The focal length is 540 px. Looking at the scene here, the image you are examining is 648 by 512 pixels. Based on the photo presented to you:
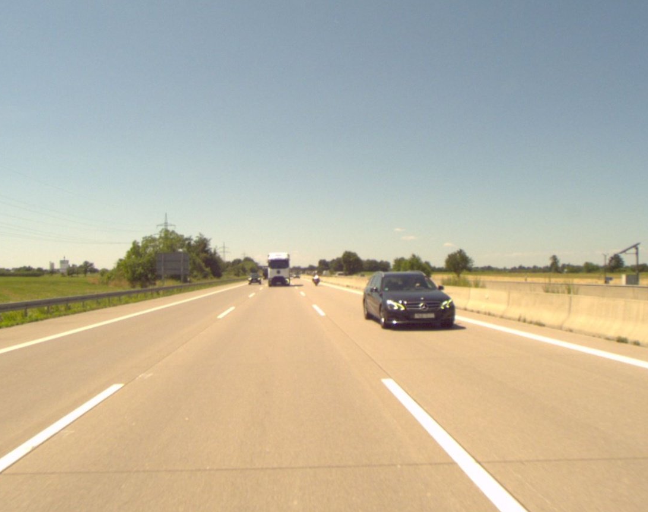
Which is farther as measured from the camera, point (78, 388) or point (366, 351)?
point (366, 351)

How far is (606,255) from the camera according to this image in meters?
53.8

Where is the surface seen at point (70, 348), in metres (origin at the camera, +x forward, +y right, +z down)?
(12.18, -6.00, 2.19)

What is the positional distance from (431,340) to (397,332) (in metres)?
1.67

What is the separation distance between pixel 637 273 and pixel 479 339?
3910cm

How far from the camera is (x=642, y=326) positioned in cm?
1058

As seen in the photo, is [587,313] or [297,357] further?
[587,313]

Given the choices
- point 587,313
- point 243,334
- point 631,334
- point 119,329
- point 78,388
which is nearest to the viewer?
point 78,388

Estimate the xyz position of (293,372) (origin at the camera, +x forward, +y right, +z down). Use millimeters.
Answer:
(8853, -540, 1932)

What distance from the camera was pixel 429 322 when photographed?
16.5 m

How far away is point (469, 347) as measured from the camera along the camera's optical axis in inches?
449

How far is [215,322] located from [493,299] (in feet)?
30.0

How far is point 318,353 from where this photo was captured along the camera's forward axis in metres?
10.9

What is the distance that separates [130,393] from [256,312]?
1446 centimetres

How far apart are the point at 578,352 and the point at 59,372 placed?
31.3 feet

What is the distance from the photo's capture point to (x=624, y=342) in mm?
10904

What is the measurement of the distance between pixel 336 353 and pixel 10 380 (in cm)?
589

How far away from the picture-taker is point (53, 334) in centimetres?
1533

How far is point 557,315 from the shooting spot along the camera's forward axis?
13.8m

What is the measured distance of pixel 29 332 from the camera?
16.0 meters

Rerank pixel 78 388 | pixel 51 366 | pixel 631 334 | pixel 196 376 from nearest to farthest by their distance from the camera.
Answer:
1. pixel 78 388
2. pixel 196 376
3. pixel 51 366
4. pixel 631 334

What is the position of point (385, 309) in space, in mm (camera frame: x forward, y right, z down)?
(17106, 1843, 1714)
